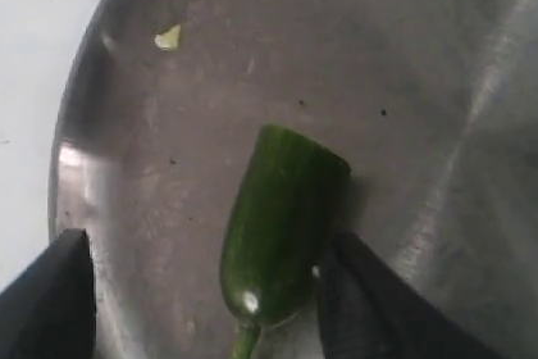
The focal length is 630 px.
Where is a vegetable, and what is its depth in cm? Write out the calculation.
Pixel: (293, 181)
Edges: (220, 271), (308, 299)
Size in the image = sqrt((308 - 220)^2 + (299 - 271)^2) = 92 px
True size: about 2.5 cm
Distance = focal length * true size / size in the image = 630 * 2.5 / 92 = 17.1 cm
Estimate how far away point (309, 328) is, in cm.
17.9
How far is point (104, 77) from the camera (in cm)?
22.3
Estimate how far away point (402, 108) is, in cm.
19.1
